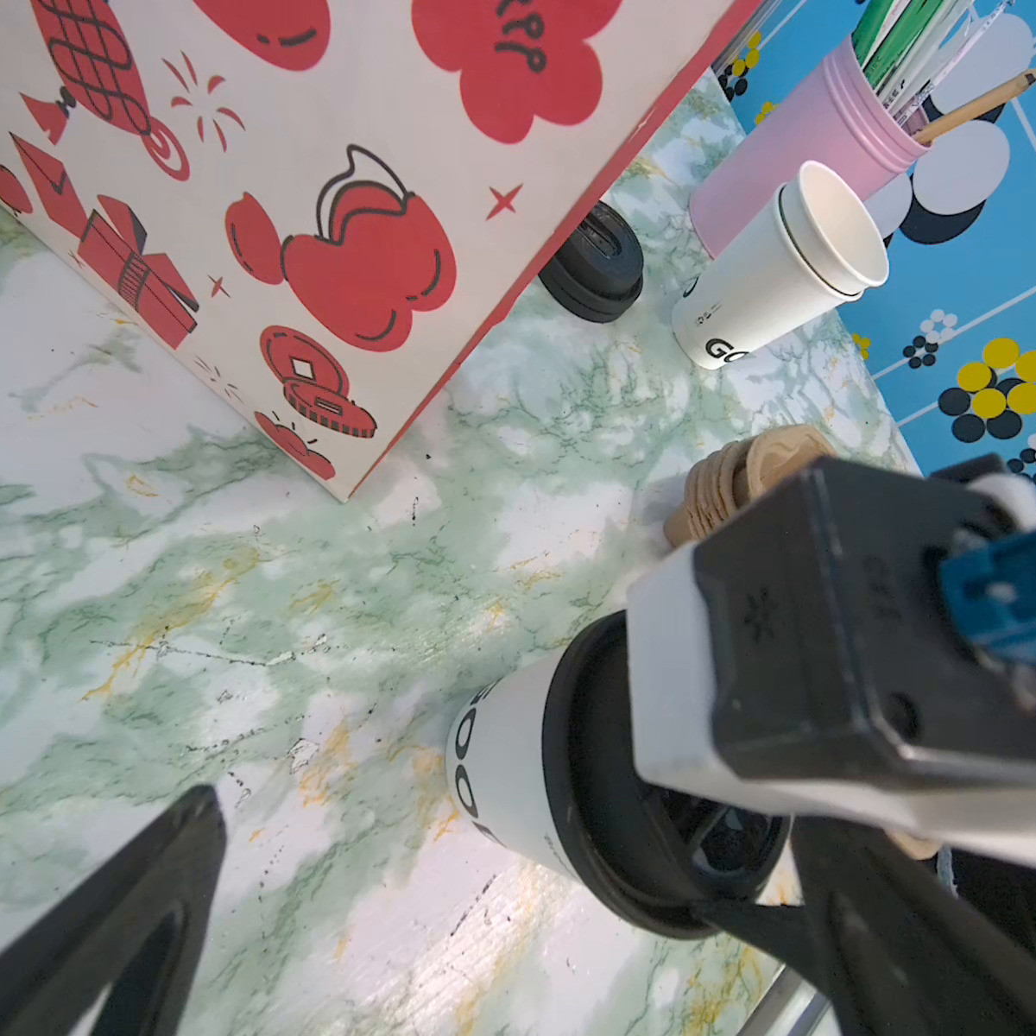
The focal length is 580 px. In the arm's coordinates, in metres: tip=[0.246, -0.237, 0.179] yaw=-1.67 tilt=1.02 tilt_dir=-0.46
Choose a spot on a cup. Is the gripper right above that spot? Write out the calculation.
Cup: at (502, 770)
Where the gripper would land: (283, 799)
Error right in the image ≈ 0.057 m
Error up in the image ≈ 0.009 m
Image right, in the arm's axes = (cos(yaw), sin(yaw)) = (cos(-1.67), sin(-1.67)) = (-0.099, -0.995)
Image up, in the arm's axes = (-sin(yaw), cos(yaw)) = (0.995, -0.099)
Move = error right × image right + error up × image up = 0.057 × (-0.099, -0.995) + 0.009 × (0.995, -0.099) = (0.003, -0.058) m
New position = tip + move = (0.246, -0.237) + (0.003, -0.058) = (0.249, -0.295) m
Length of the move = √(0.003² + (-0.058)²) = 0.058 m
Lined up (within 0.02 m)? 0.058 ≥ 0.02, so no
